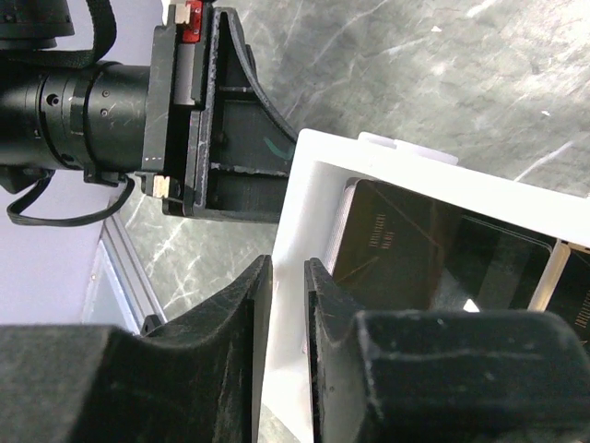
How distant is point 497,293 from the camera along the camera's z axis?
0.150m

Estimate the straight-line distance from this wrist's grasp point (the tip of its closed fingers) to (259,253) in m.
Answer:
0.141

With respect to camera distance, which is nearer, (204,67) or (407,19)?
(204,67)

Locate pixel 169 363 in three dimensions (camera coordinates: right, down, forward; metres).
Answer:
(-0.016, 0.018, 0.045)

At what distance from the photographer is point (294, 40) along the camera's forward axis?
0.256 metres

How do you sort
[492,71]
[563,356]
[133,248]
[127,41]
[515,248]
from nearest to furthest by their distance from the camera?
[563,356] < [515,248] < [492,71] < [127,41] < [133,248]

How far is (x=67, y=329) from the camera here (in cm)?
3.3

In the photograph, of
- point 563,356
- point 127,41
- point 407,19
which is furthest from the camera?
point 127,41

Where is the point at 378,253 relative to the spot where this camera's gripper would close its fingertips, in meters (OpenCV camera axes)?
(0.036, -0.002, 0.005)

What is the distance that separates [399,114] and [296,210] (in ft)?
0.318

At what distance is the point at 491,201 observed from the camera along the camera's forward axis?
0.095 metres

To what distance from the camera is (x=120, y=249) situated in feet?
1.620

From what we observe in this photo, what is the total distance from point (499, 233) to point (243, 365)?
119 mm

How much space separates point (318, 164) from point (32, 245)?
1.700 feet

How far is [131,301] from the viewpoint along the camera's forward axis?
469 mm

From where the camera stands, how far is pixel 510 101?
0.530ft

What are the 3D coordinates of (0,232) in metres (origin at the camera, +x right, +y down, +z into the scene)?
(-0.383, 0.017, 0.455)

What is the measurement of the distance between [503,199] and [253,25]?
0.263m

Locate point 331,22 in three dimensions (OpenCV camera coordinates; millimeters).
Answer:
(19, -127, 233)

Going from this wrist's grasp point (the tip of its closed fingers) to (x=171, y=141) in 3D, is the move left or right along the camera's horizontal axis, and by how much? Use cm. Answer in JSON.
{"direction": "left", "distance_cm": 5.5}

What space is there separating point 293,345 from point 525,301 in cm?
9.5

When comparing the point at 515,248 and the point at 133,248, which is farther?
the point at 133,248

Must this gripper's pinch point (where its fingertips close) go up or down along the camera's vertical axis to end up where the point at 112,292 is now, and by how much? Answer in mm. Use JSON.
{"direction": "down", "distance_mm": 87}

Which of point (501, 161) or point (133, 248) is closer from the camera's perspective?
point (501, 161)

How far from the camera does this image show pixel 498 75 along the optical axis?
165mm

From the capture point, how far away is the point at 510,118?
0.162m

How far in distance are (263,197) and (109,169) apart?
83mm
